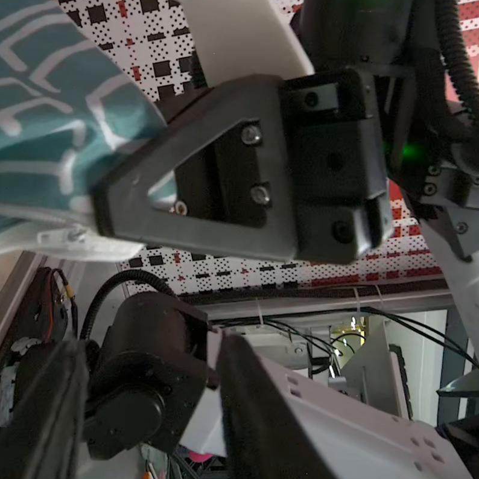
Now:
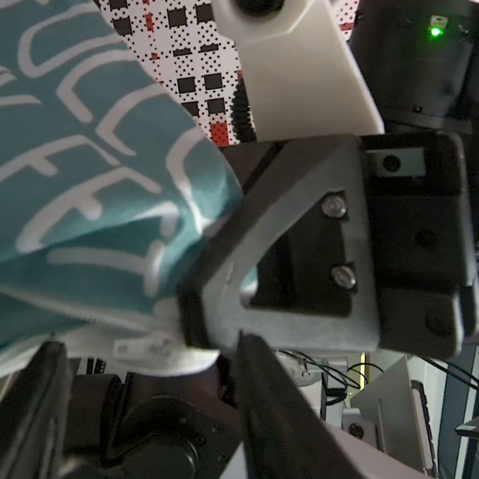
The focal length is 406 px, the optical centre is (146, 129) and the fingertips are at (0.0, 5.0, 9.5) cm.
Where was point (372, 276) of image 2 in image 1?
[289, 196]
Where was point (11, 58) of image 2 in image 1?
out of view
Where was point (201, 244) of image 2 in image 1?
[116, 158]
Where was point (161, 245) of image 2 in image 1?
[73, 153]
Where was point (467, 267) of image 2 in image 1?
[369, 182]
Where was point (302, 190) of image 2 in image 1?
[215, 118]
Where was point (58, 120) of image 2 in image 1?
out of view
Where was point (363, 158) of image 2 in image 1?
[284, 95]
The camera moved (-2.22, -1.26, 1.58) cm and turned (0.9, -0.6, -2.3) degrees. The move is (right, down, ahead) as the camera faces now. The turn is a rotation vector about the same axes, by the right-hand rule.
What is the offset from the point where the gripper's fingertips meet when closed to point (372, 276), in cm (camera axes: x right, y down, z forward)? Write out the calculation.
In image 1: (289, 196)
Lens distortion: small
With the camera's turn undone = (289, 196) rotated by (-0.9, 0.6, 2.3) degrees = (291, 209)
Disparity in x = 291 - 372 = -81 px
Pixels from centre = 291 - 146 = 145 px
Depth = (focal length * move right - pixels from centre * move ahead) / disparity = (406 * (-2.22) - 145 * 1.58) / (-81) = (-901.32 - 229.1) / (-81) = -1130.42 / (-81) = 14.0 cm
Right of the camera ~ 7.8 cm
Down from the camera ~ 4.8 cm
Offset = (right, down, depth) - fingertips = (7.8, 4.8, 14.0) - (0.0, 5.0, 9.5) = (7.8, -0.2, 4.5) cm
If I closed now, would that point be between the fingertips? no
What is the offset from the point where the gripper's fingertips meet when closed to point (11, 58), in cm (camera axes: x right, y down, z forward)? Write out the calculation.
In image 1: out of view, so can't triangulate
Depth ~ 11.8 cm
Right of the camera ~ -3.9 cm
Down from the camera ~ -1.9 cm
Offset = (right, down, depth) - fingertips = (-3.9, -1.9, 11.8) - (0.0, 5.0, 9.5) = (-3.9, -6.9, 2.3) cm
If I closed now, would that point be between the fingertips? no
